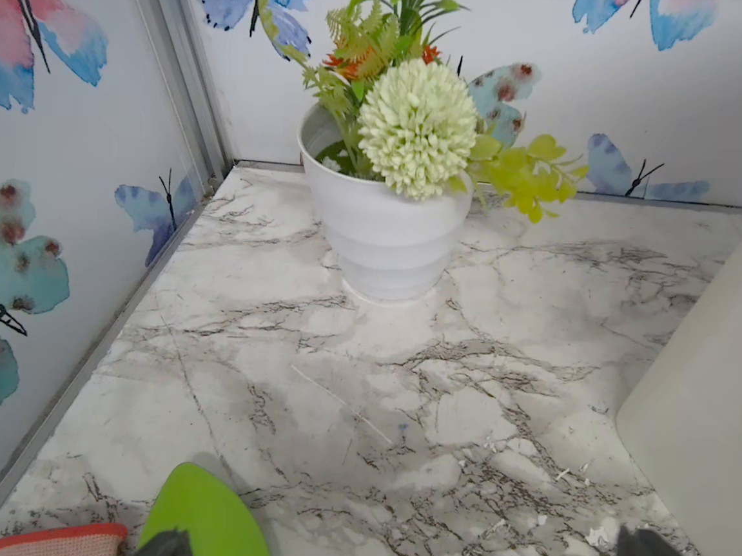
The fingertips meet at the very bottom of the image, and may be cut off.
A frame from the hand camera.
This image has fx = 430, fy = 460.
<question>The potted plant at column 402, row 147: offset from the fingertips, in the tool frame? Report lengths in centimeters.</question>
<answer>right 0.5 cm / up 5.5 cm / forward 16.8 cm</answer>
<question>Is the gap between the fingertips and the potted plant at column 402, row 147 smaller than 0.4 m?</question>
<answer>yes</answer>
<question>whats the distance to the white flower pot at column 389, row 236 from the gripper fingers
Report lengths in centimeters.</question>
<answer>21.3 cm</answer>
